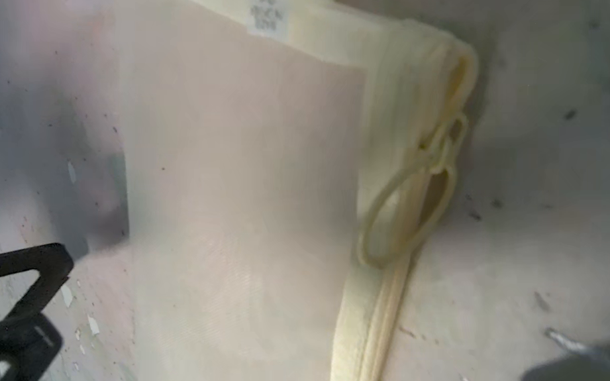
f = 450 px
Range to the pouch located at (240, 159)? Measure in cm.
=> 13.4
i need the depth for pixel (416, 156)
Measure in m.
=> 0.086
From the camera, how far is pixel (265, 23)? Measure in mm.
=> 105
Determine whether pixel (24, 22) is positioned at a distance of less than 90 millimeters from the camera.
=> no
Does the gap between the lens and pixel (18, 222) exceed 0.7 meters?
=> no
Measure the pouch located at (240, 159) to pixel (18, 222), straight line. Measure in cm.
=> 26.7
